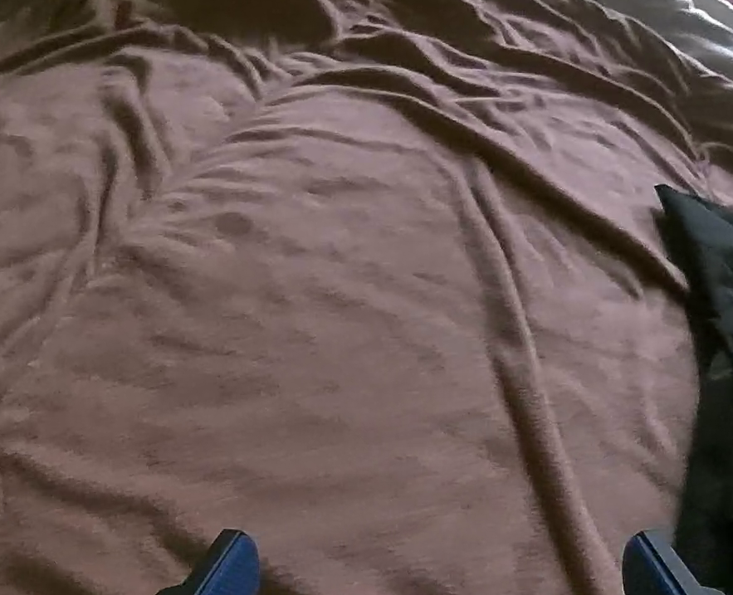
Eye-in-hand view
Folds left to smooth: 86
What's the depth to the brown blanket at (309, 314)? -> Approximately 8.1 in
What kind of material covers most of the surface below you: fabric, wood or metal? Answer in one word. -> Fabric
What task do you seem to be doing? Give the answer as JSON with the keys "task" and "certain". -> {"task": "possibly straightening or folding a wrinkled cover", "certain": false}
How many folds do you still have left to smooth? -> I have 86 folds left to smooth.
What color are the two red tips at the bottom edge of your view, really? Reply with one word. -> Blue
